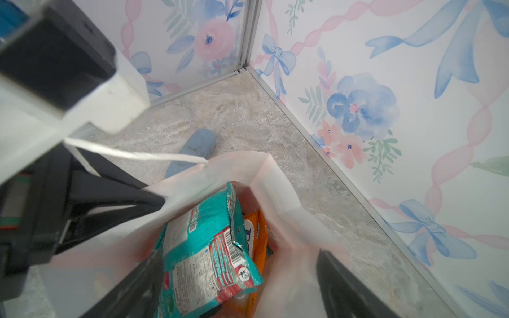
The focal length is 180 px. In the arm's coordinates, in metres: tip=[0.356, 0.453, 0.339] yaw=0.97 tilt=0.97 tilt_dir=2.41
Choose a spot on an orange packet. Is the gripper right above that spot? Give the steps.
Orange packet: pixel (257, 234)
Where the gripper would land: (219, 262)
Offset right in the image ≈ 0.064 m
Offset up in the image ≈ 0.037 m
Image right, in the arm's axes = (cos(yaw), sin(yaw)) = (cos(0.97), sin(0.97)) = (0.565, 0.825)
Image up, in the arm's axes = (-sin(yaw), cos(yaw)) = (-0.825, 0.565)
Move = offset right * image right + offset up * image up = 0.064 * (0.565, 0.825) + 0.037 * (-0.825, 0.565) = (0.006, 0.074) m
New position = tip + move = (0.356, 0.453) + (0.006, 0.074) = (0.362, 0.527) m
Length of the move = sqrt(0.006^2 + 0.074^2) = 0.074 m
Lined up (within 0.02 m)? 0.074 >= 0.02, so no
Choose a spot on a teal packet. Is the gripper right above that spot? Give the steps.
Teal packet: pixel (203, 248)
Where the gripper would land: (219, 262)
Offset right in the image ≈ -0.018 m
Offset up in the image ≈ 0.014 m
Image right, in the arm's axes = (cos(yaw), sin(yaw)) = (cos(0.97), sin(0.97)) = (0.565, 0.825)
Image up, in the arm's axes = (-sin(yaw), cos(yaw)) = (-0.825, 0.565)
Move = offset right * image right + offset up * image up = -0.018 * (0.565, 0.825) + 0.014 * (-0.825, 0.565) = (-0.022, -0.007) m
New position = tip + move = (0.356, 0.453) + (-0.022, -0.007) = (0.334, 0.446) m
Length of the move = sqrt((-0.022)^2 + (-0.007)^2) = 0.023 m
Lined up (within 0.02 m)? 0.023 >= 0.02, so no
